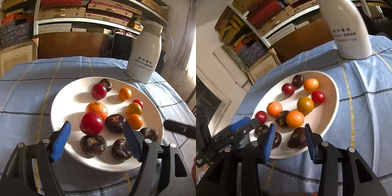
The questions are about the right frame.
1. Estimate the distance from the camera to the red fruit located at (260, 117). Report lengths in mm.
248
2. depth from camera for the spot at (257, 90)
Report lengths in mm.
535
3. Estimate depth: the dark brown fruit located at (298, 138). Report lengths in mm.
147
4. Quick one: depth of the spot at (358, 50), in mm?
210
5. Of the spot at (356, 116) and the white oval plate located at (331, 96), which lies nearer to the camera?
spot at (356, 116)
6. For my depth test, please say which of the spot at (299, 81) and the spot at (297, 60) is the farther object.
spot at (297, 60)
